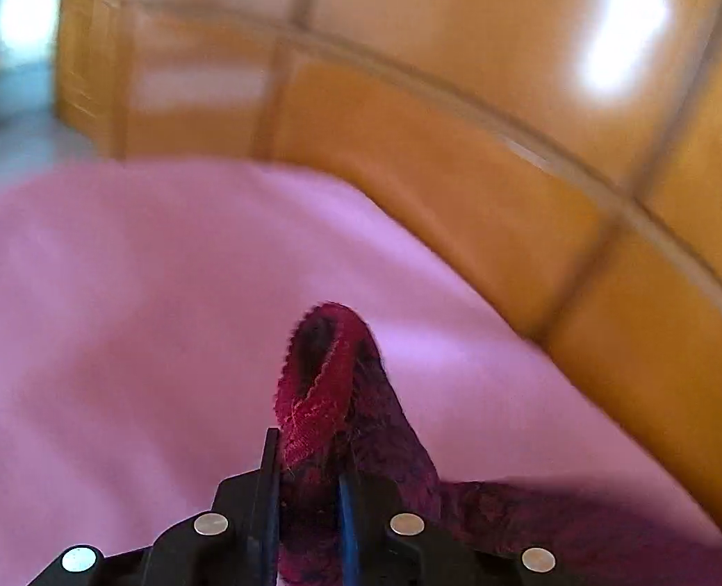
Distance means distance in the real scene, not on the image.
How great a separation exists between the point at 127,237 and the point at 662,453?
1.706 feet

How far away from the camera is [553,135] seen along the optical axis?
32.2cm

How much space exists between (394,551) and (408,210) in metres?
0.39

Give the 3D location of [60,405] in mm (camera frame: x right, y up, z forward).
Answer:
(-145, -52, 166)

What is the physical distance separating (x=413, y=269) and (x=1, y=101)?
2015mm

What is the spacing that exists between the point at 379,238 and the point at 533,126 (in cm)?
17.1

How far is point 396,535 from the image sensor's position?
0.07m

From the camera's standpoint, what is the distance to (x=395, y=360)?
0.889 feet

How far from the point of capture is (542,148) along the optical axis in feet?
1.09

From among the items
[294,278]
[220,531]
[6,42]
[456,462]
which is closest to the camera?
[220,531]

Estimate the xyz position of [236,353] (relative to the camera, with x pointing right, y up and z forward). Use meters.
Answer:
(-0.069, -0.033, 0.231)

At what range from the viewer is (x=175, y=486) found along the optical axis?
0.530 ft

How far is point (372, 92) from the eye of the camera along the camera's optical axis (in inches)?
15.89

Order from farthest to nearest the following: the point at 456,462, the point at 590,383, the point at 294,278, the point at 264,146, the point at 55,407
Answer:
the point at 264,146, the point at 590,383, the point at 294,278, the point at 456,462, the point at 55,407

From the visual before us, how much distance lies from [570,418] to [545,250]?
0.15 m

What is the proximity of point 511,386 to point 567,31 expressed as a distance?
0.947ft

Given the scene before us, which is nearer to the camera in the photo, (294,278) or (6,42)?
(294,278)

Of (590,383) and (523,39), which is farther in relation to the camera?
(590,383)

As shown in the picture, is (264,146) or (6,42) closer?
(264,146)

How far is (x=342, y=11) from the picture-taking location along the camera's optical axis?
381mm

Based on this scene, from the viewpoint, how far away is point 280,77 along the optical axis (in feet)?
1.52

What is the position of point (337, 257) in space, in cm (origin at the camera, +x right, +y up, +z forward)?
(-1.8, 2.7, 33.1)

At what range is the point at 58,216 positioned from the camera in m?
0.25
